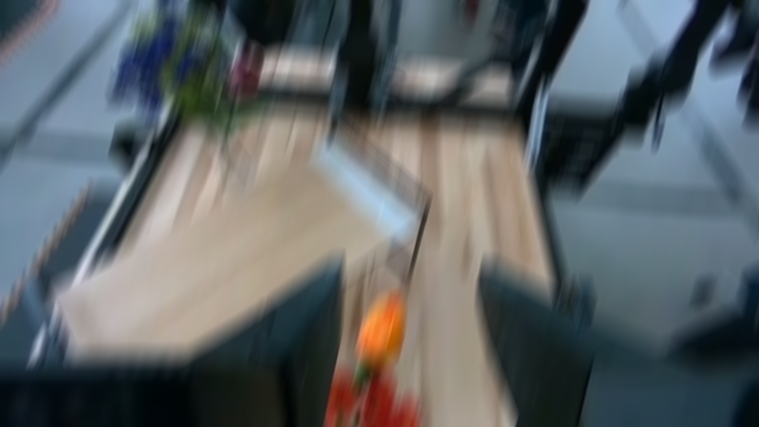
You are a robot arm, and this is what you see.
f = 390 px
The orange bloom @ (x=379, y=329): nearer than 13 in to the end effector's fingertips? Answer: yep
